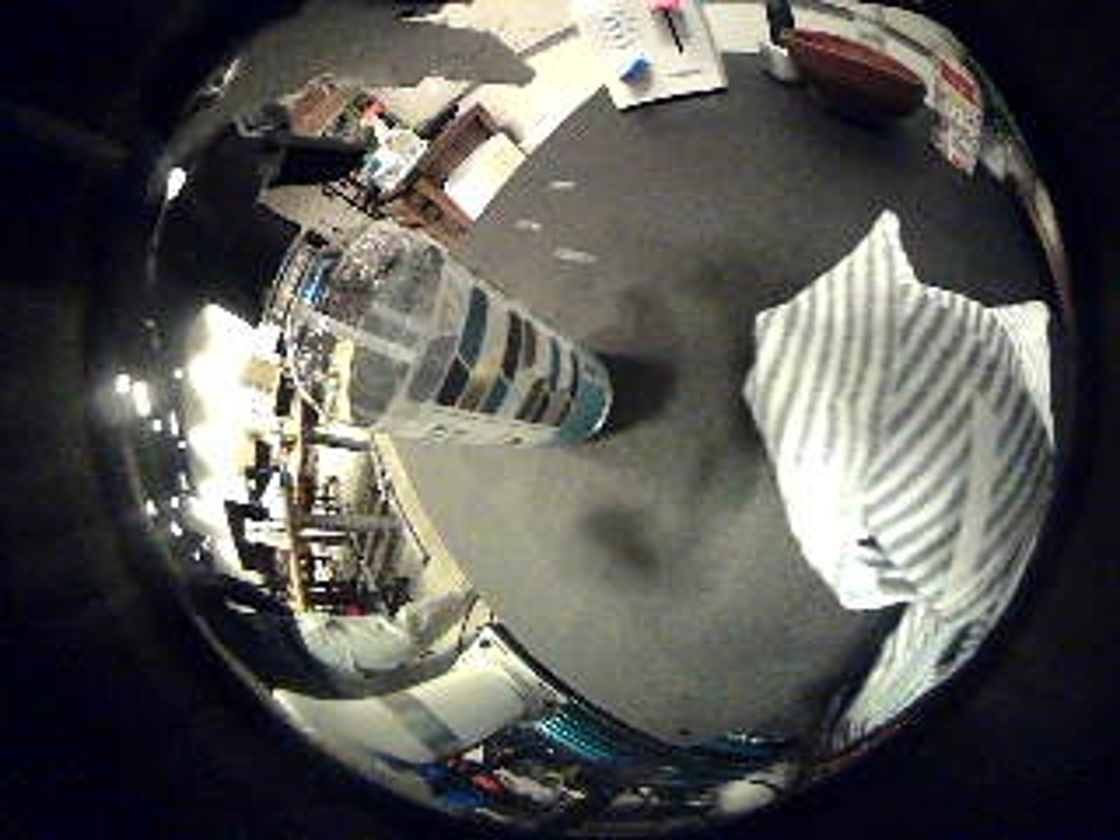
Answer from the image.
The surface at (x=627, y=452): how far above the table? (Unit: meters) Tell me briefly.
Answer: Its height is 0.000 metres.
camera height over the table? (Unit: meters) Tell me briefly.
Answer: The camera is at 0.155 metres.
